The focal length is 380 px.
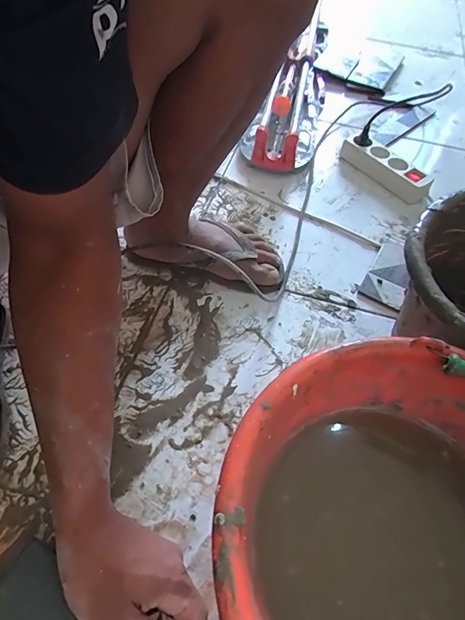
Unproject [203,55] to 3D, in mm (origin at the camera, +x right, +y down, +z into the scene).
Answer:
(-21, -187, 280)

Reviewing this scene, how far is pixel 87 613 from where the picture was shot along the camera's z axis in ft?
0.897

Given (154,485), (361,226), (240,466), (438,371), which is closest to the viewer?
(240,466)

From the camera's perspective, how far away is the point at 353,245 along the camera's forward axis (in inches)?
25.55

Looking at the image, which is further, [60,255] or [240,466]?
[60,255]

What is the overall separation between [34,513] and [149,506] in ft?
0.389

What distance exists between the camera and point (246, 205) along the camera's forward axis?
0.704 meters

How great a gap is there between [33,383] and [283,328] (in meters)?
0.340

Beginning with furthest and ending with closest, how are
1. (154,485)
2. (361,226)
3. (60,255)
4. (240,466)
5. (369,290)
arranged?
(361,226) → (369,290) → (154,485) → (60,255) → (240,466)

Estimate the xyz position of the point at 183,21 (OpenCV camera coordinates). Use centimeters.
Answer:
(-3.4, -19.9, 26.3)

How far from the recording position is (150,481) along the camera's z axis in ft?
1.393

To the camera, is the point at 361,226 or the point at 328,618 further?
the point at 361,226

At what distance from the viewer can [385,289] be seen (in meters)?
0.592

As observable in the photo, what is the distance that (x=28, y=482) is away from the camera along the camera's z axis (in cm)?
41.6

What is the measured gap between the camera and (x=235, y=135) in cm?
39.6

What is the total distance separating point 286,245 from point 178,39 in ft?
1.320

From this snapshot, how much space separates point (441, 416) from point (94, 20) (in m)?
0.395

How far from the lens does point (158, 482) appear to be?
0.424m

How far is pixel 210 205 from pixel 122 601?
0.579m

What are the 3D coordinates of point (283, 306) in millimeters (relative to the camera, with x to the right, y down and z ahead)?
(78, -6, 578)

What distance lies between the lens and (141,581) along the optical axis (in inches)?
10.98

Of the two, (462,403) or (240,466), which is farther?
(462,403)

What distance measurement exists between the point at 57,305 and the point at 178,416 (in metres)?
0.232
